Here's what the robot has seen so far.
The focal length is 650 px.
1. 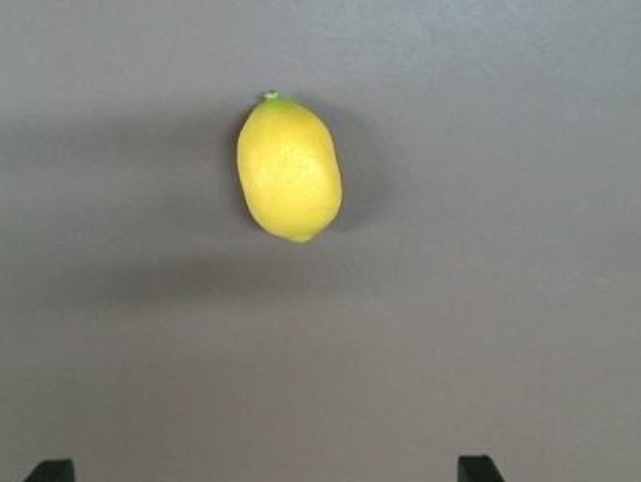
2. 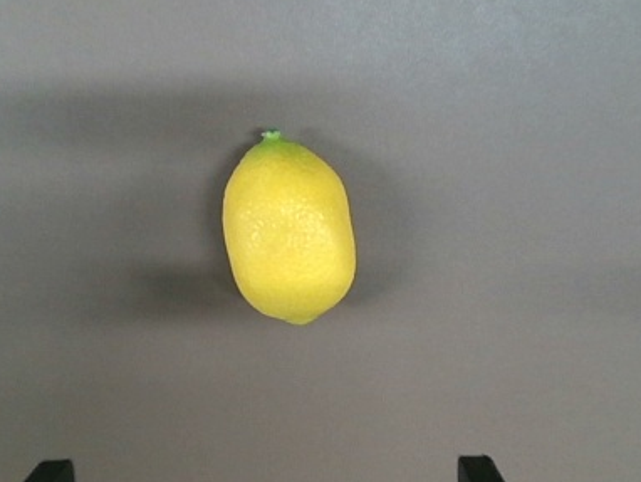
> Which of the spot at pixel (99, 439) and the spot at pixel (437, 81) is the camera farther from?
spot at pixel (99, 439)
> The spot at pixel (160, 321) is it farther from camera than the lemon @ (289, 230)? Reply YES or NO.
YES
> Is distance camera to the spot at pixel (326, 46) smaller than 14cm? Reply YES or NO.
NO
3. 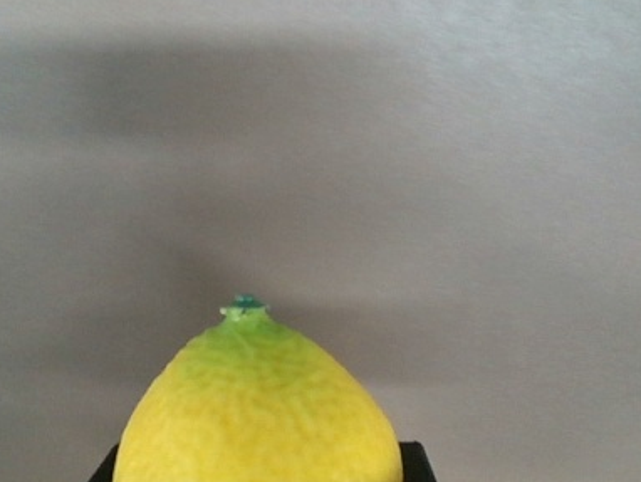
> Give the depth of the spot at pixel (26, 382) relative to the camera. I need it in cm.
24.5
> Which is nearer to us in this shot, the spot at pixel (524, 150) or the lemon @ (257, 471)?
lemon @ (257, 471)
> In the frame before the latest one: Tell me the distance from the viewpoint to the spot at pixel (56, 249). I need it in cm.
34.5
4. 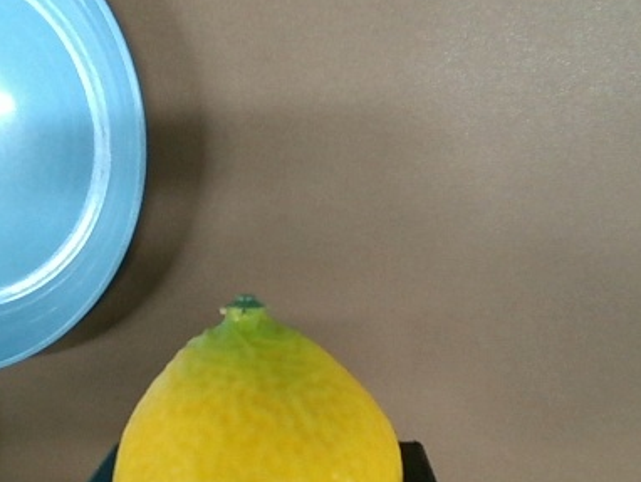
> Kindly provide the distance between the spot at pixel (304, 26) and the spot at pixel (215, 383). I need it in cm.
17.3
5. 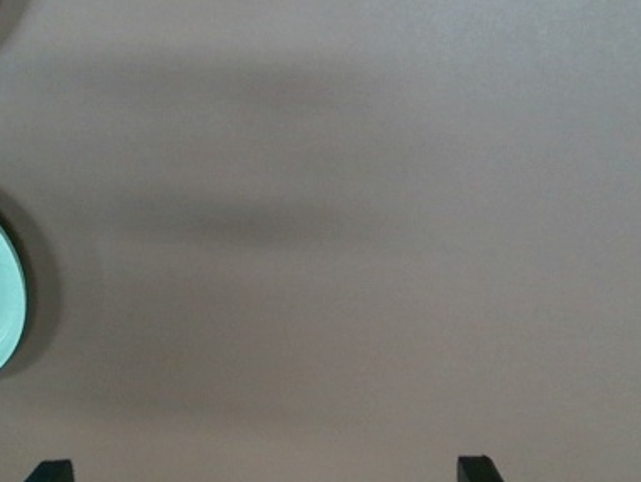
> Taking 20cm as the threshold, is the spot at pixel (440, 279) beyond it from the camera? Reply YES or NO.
YES
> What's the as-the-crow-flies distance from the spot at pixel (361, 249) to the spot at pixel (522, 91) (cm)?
16.4
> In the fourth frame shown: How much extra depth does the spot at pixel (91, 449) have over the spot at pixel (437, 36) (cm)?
4.9
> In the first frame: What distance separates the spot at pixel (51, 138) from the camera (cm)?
42.6
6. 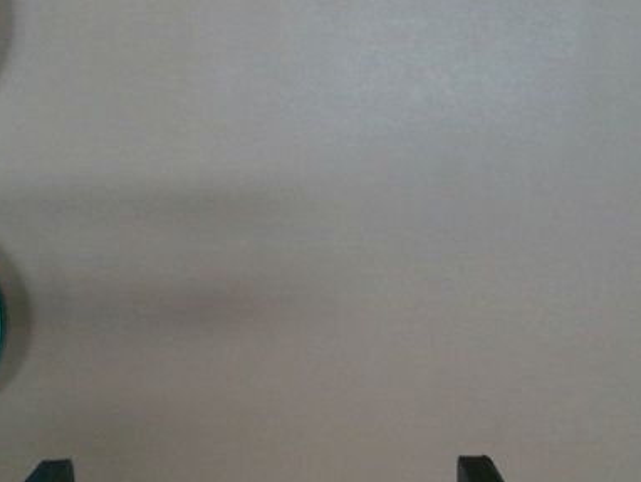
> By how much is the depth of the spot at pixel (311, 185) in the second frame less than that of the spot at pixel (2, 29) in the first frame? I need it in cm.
12.0
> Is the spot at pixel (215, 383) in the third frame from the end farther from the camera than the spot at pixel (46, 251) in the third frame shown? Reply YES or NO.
NO
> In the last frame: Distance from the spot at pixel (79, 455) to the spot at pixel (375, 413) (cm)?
29.0
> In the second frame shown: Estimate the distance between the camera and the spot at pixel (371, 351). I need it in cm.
36.2
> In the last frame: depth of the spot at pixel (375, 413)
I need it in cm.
62.5
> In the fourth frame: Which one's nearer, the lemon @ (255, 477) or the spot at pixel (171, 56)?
lemon @ (255, 477)
